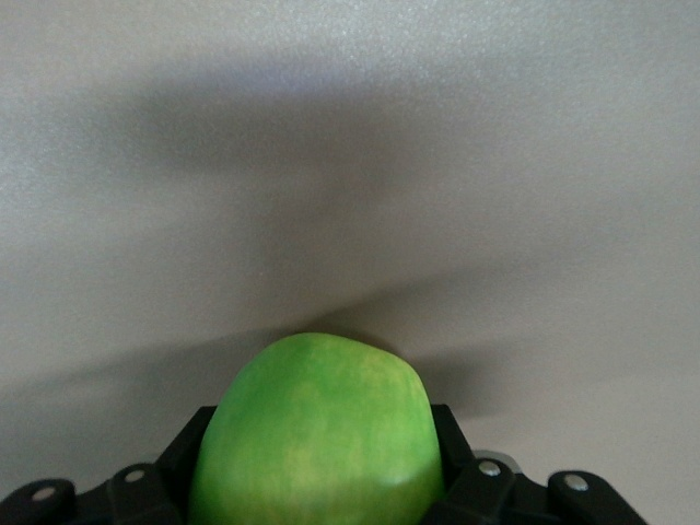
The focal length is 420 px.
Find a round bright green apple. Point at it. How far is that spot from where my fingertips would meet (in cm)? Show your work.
Where the fingertips would meet: pixel (324, 418), depth ≈ 16.4 cm
Round bright green apple: pixel (319, 436), depth ≈ 10.6 cm
Ahead = object depth − fingertip depth = 10.6 − 16.4 = -5.8 cm
Right of the fingertips ≈ 0.3 cm
Down from the fingertips ≈ -1.6 cm
Straight-line distance = √(ahead² + right² + down²) = √((-5.8)² + 0.3² + (-1.6)²) = 6.0 cm
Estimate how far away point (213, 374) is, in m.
0.16
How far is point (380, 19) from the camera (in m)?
0.11
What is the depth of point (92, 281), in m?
0.14
